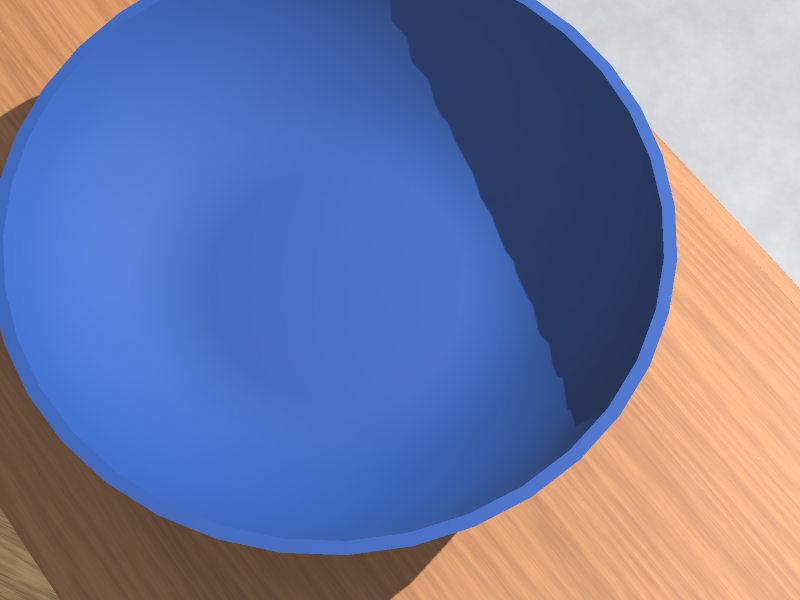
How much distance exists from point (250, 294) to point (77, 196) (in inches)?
1.88

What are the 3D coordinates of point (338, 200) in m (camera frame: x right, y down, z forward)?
(-0.015, -0.025, 0.393)

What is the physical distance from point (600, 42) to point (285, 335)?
1.616 meters

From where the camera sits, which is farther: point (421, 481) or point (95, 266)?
point (95, 266)

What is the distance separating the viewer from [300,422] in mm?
368

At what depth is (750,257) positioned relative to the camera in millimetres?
391

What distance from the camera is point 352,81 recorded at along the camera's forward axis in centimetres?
40.0

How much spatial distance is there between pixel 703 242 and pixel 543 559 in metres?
0.092

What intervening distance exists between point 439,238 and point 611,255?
0.045 m

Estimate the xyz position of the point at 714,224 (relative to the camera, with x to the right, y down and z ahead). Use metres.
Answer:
(0.080, -0.019, 0.395)

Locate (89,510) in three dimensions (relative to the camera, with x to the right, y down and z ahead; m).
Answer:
(-0.072, 0.049, 0.363)

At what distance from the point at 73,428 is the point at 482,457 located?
9.1 centimetres

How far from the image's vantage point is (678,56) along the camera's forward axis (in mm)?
1928

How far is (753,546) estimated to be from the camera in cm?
36.0

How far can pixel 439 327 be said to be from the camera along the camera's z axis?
1.241 feet

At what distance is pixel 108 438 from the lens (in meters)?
0.344

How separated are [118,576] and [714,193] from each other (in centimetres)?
156.4

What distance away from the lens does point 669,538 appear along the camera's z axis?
1.183 feet

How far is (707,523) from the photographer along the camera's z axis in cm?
36.2
